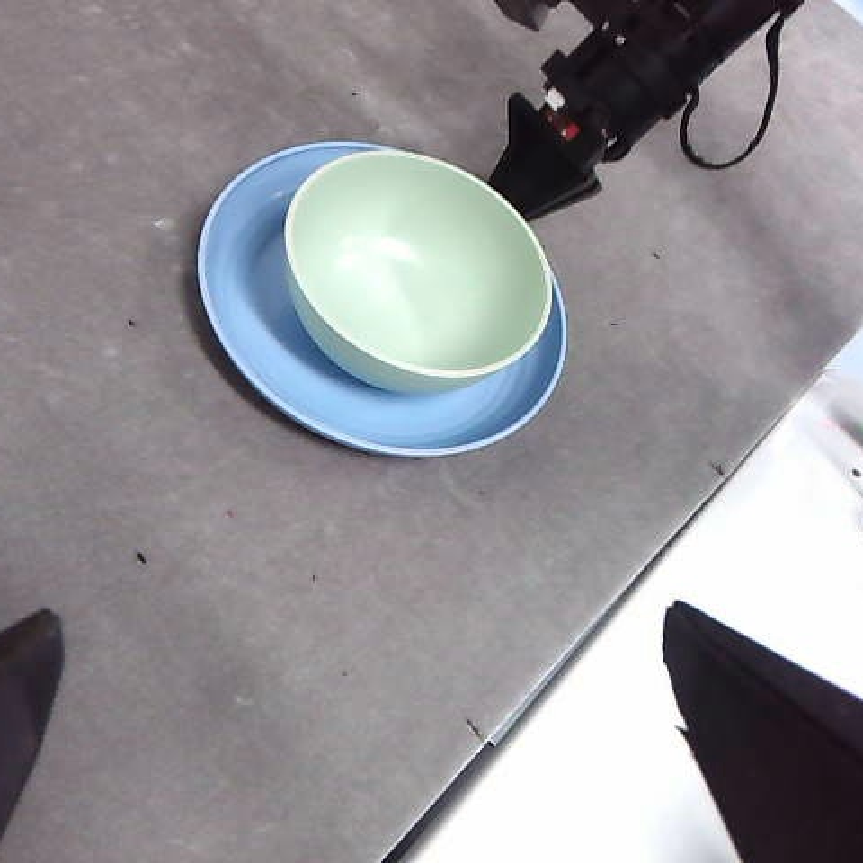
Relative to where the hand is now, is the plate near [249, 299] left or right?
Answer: left
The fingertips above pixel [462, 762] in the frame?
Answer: yes
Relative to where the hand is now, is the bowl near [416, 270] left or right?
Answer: right
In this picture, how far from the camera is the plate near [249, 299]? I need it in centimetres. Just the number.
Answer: 42.3
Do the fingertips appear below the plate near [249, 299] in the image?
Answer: yes
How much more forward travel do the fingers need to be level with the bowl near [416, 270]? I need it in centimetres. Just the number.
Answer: 36.2
